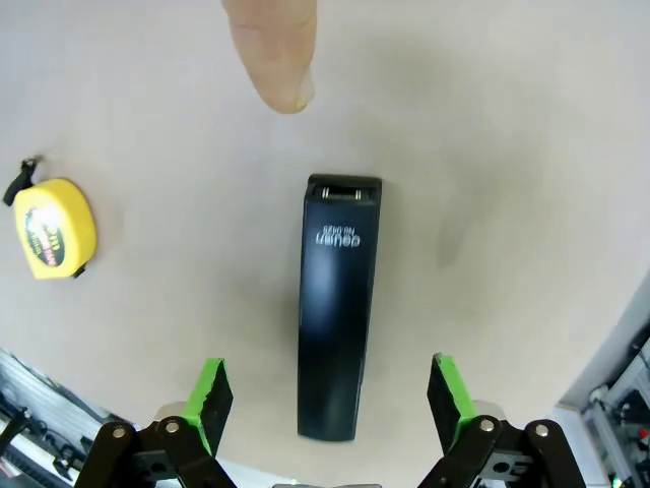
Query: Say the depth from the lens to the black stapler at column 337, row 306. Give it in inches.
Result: roughly 5.5 in
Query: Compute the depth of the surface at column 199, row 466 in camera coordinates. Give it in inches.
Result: roughly 3.3 in
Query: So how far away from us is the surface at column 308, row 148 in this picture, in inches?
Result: roughly 6.2 in
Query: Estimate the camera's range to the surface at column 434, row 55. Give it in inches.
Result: roughly 5.3 in
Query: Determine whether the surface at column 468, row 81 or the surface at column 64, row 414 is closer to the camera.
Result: the surface at column 468, row 81
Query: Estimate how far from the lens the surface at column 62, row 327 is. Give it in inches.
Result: roughly 9.2 in
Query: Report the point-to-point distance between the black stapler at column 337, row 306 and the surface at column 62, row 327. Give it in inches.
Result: roughly 9.2 in
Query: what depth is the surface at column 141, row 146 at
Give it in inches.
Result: roughly 6.5 in
